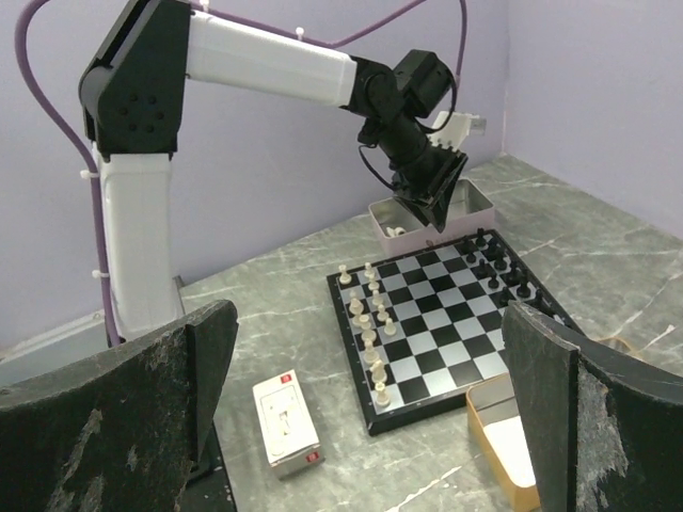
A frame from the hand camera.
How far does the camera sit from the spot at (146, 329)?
The camera sees the spot at (146, 329) at a depth of 48.2 cm.
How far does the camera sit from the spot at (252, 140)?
The camera sees the spot at (252, 140) at a depth of 75.9 cm.
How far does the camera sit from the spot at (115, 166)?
The camera sees the spot at (115, 166) at a depth of 40.4 cm.
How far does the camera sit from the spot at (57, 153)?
The camera sees the spot at (57, 153) at a depth of 66.8 cm.
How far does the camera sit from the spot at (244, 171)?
The camera sees the spot at (244, 171) at a depth of 77.8 cm.
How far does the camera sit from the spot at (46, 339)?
The camera sees the spot at (46, 339) at a depth of 76.4 cm.
